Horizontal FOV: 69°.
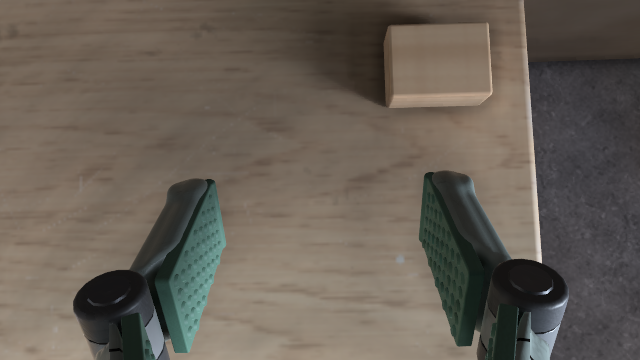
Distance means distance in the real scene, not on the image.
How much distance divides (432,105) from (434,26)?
0.03 metres

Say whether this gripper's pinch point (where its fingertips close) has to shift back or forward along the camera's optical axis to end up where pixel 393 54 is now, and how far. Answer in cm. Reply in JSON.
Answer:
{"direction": "forward", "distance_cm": 5.0}

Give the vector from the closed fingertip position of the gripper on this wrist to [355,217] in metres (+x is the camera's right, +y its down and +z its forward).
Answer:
(0.015, 0.001, 0.062)

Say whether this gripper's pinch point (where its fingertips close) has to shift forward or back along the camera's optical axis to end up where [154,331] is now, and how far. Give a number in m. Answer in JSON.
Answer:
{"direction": "back", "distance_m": 0.032}

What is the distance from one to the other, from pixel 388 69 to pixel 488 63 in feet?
0.13

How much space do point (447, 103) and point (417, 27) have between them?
1.30 inches

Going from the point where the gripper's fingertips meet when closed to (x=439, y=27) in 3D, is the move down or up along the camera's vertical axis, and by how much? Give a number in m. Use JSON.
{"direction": "up", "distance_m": 0.075}

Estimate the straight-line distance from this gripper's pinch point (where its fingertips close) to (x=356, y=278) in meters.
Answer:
0.07

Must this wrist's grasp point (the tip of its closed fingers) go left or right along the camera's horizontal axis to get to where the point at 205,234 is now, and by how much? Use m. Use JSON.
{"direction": "left", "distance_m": 0.032}

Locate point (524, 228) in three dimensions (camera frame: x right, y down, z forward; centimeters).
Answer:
(8.5, 2.0, 19.5)

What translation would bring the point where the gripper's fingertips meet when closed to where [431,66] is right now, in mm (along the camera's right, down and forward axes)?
(44, -59, 49)

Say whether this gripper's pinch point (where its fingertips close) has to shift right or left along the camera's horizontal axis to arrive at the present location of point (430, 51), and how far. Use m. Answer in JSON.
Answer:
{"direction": "right", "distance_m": 0.043}

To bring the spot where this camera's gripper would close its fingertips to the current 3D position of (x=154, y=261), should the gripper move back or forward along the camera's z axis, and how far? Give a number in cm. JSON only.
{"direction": "back", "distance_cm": 2.8}

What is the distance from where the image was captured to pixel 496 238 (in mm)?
111

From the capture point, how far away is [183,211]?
4.86 inches

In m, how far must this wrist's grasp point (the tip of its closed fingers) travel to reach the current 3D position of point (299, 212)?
0.06

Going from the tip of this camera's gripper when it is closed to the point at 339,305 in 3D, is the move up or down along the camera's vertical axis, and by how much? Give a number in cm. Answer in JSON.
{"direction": "down", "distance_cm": 3.7}

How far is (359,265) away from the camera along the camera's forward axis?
196mm

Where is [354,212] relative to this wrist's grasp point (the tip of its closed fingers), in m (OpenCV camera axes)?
(0.014, -0.001, 0.062)

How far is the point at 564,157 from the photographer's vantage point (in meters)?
1.07
